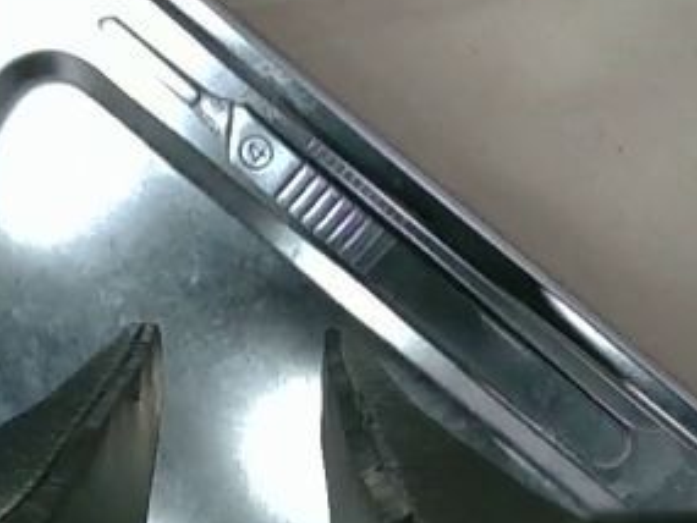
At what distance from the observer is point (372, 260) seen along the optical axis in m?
0.175

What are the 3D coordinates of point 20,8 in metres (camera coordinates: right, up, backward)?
(-0.061, 0.047, -0.171)

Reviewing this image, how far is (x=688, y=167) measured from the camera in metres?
0.162

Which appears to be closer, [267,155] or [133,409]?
[133,409]

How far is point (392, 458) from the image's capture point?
93 millimetres

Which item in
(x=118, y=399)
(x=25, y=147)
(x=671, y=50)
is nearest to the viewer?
(x=118, y=399)

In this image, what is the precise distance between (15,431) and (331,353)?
0.159 ft

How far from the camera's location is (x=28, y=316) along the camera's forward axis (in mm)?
188

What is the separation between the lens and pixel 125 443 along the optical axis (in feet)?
0.383

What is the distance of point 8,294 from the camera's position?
0.187 m

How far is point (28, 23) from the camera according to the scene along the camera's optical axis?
0.172m

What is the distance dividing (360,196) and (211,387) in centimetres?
4.9

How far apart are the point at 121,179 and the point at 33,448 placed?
0.301ft

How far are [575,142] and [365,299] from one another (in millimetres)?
46

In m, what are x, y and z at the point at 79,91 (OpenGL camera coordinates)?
(-0.050, 0.032, -0.174)

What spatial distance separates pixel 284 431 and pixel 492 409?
0.040 m

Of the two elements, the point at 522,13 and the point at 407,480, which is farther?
the point at 522,13

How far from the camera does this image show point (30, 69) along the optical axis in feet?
0.572

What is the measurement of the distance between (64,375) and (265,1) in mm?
85

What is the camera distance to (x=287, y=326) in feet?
0.593

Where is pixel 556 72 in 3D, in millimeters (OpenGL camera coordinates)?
(34, 32, -161)

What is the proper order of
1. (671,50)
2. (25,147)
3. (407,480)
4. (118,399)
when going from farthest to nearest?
(25,147) → (671,50) → (118,399) → (407,480)

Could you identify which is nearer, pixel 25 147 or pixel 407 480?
pixel 407 480
